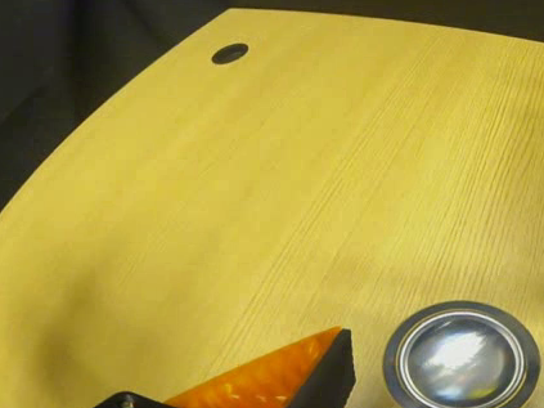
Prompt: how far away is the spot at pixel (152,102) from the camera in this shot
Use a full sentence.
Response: The picture puts the spot at pixel (152,102) at a depth of 551 millimeters.

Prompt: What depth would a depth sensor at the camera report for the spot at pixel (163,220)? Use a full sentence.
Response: From the viewpoint of this photo, the spot at pixel (163,220) is 393 millimeters away.

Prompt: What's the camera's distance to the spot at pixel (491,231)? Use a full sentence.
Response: In camera coordinates, the spot at pixel (491,231) has a depth of 269 millimeters.

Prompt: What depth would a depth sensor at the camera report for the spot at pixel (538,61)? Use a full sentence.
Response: Along the camera's viewing axis, the spot at pixel (538,61) is 359 millimeters out.

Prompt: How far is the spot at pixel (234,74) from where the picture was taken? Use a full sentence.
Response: Seen from the camera, the spot at pixel (234,74) lies at a depth of 510 millimeters.

